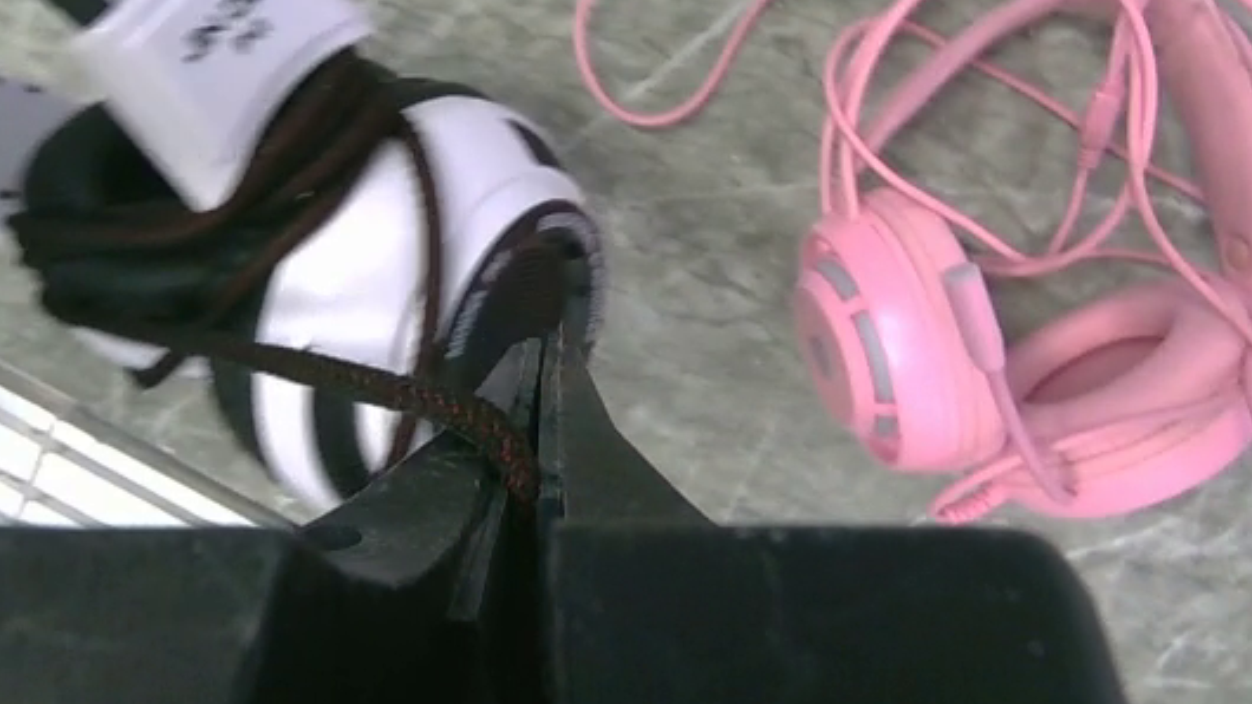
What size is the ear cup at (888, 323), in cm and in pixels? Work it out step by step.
True span ≈ 9.3 cm
Endpoints: (864, 205), (918, 469)
Apparent span = √((918 − 864)² + (469 − 205)²) = 269 px
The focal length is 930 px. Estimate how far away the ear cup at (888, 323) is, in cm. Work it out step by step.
Distance from the camera = focal length × true span ÷ apparent span = 930 × 9.3 ÷ 269 = 32.2 cm
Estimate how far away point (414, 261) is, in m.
0.186
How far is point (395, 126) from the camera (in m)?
0.192
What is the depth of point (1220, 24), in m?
0.325
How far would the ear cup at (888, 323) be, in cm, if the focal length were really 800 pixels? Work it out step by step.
Distance from the camera = focal length × true span ÷ apparent span = 800 × 9.3 ÷ 269 = 27.7 cm
